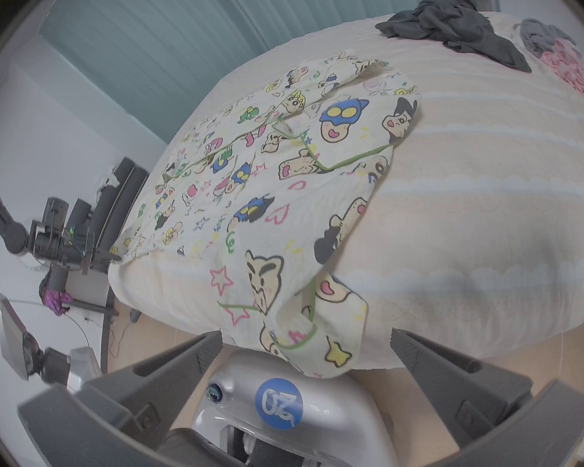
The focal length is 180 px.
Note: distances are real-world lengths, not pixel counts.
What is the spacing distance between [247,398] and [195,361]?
13.02 inches

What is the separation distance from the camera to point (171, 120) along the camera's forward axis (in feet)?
5.641

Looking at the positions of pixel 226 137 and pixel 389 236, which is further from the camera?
pixel 226 137

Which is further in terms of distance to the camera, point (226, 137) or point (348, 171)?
point (226, 137)

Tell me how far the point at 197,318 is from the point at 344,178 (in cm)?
22.2

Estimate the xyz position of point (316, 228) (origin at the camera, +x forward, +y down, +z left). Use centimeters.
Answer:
(12.8, -0.3, -1.7)

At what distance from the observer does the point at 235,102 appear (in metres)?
0.449

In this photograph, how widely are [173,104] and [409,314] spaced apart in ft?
8.066

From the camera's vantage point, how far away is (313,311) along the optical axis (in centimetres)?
12.5

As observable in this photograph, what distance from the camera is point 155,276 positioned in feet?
0.824

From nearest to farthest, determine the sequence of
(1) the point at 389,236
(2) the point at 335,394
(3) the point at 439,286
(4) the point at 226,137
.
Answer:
1. (3) the point at 439,286
2. (1) the point at 389,236
3. (2) the point at 335,394
4. (4) the point at 226,137

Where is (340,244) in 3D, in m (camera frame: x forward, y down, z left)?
(0.133, 0.008, -0.037)

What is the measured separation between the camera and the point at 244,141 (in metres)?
0.277

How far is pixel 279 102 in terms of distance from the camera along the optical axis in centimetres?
29.2

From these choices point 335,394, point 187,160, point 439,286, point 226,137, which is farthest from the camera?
point 187,160

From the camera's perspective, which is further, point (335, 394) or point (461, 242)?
point (335, 394)

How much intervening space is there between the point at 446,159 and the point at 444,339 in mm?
147

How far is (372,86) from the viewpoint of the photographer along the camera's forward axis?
7.86 inches

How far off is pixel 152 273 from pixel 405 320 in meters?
0.355

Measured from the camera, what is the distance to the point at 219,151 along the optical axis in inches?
12.27

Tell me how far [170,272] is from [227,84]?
957 mm

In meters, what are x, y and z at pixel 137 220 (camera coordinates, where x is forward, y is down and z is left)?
(0.436, -0.044, 0.457)

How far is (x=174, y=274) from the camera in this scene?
22.1cm
